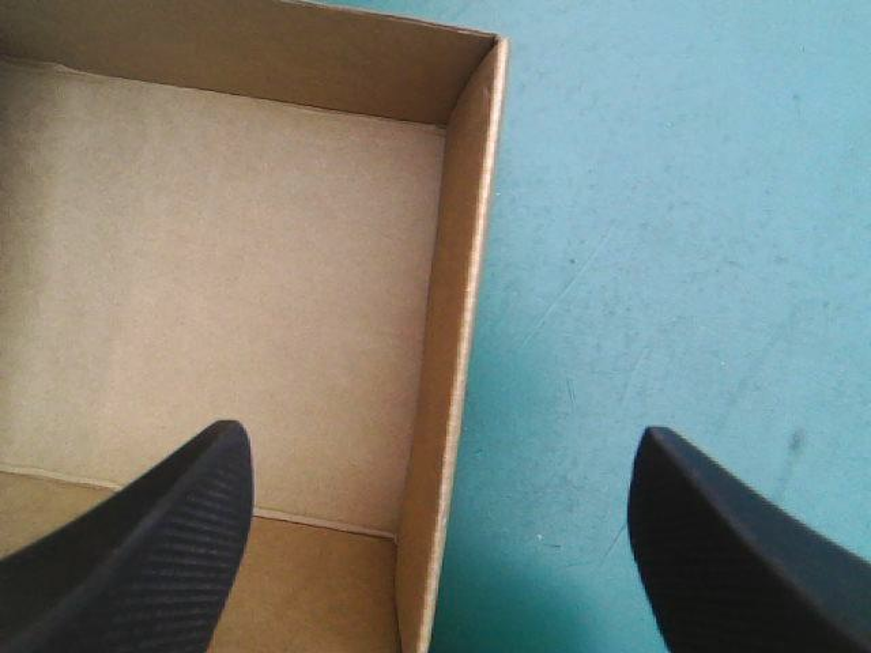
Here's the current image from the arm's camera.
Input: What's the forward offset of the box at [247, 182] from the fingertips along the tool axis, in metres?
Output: 0.189
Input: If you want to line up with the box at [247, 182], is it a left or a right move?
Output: left
